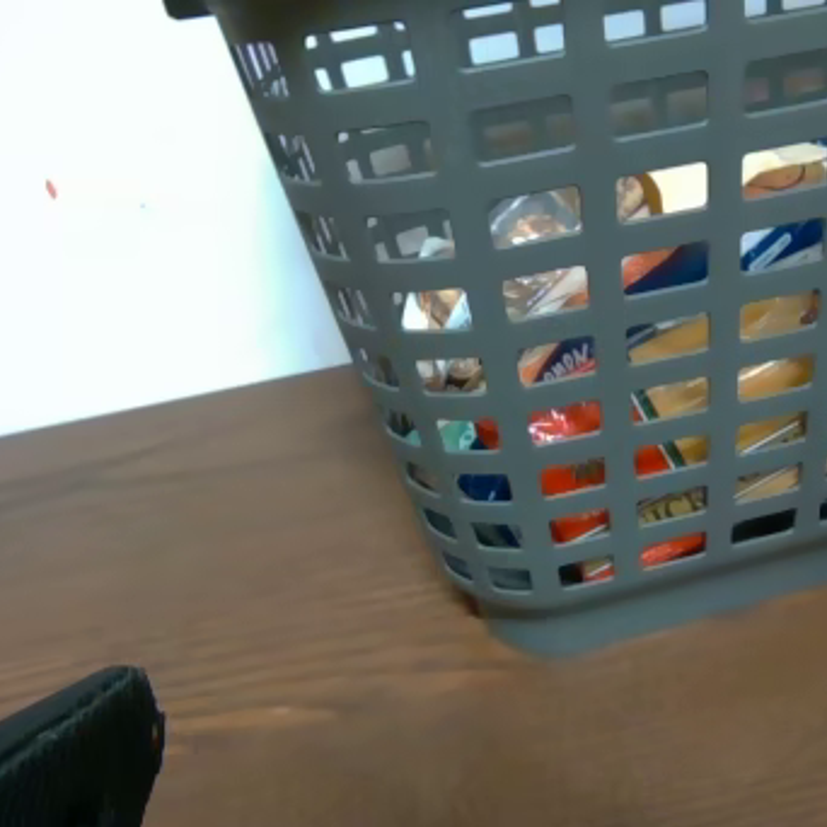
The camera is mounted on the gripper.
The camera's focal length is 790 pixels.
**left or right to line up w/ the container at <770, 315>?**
right

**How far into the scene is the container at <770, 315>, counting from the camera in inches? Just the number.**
10.0

